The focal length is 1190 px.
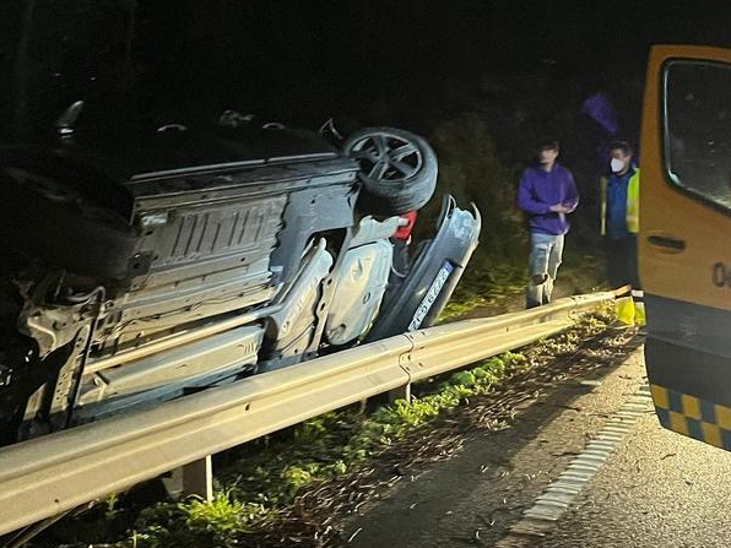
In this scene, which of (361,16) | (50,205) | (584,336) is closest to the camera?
(50,205)

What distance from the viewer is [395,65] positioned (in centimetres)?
2349

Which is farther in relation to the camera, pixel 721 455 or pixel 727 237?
pixel 721 455

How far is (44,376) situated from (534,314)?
16.3 ft

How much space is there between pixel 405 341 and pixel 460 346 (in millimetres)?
815

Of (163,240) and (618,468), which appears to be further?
(618,468)

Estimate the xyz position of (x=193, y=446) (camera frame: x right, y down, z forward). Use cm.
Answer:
(-70, 70, 487)

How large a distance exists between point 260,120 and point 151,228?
6.65 ft

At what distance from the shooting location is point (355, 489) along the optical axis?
18.3ft

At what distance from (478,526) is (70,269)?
2012 mm

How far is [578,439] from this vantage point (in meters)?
6.45

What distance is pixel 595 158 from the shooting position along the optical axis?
2203 cm

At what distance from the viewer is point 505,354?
28.7 feet

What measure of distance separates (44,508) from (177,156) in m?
1.71

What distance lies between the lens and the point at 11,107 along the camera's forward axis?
20.4 metres

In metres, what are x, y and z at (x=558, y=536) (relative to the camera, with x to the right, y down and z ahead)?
(0.80, 1.08, 4.88)

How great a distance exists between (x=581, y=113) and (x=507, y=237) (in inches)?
430

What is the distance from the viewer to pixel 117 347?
5.01 metres

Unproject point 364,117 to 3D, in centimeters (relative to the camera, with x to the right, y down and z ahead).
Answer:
(-1, -283, 2149)

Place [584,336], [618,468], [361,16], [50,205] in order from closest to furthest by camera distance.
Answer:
[50,205] < [618,468] < [584,336] < [361,16]

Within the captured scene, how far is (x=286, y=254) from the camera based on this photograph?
5.88 meters

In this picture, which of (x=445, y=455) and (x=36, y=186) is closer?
(x=36, y=186)

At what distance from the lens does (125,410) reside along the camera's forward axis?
203 inches
